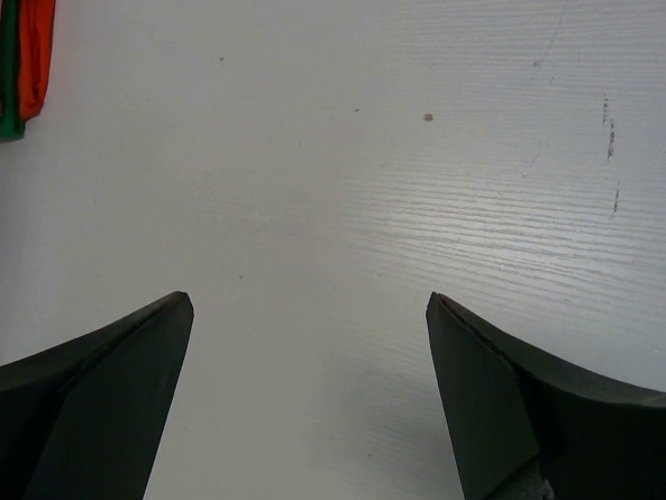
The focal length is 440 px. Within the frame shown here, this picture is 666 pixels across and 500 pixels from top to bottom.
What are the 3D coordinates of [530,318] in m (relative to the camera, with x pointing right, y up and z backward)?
(0.117, -0.041, -0.260)

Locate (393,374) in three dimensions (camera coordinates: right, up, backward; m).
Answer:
(0.040, -0.082, -0.290)

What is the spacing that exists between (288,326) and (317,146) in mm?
139

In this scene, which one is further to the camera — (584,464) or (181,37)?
(181,37)

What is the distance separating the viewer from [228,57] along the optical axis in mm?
395

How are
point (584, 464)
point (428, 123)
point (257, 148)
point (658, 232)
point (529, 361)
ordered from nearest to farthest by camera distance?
point (584, 464), point (529, 361), point (658, 232), point (428, 123), point (257, 148)

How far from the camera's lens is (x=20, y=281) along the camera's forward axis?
1.600 feet

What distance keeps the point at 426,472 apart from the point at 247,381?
0.478 feet

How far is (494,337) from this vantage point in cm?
10.3

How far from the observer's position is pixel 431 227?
0.29 m

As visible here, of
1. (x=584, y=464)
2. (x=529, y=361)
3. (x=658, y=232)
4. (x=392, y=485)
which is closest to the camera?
(x=584, y=464)

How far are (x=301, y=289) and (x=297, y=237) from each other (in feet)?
0.13

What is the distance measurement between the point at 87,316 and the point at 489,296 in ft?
1.24

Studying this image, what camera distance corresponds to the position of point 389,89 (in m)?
0.32

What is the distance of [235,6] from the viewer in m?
0.40

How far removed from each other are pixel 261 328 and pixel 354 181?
0.13m

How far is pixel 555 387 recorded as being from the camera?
0.07m

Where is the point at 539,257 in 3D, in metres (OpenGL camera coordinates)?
(0.123, -0.005, -0.263)

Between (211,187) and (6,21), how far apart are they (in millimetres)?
355

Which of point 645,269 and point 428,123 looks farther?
point 428,123

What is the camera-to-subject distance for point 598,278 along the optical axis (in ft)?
0.81

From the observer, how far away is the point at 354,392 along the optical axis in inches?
11.84

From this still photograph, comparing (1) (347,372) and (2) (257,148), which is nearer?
(1) (347,372)
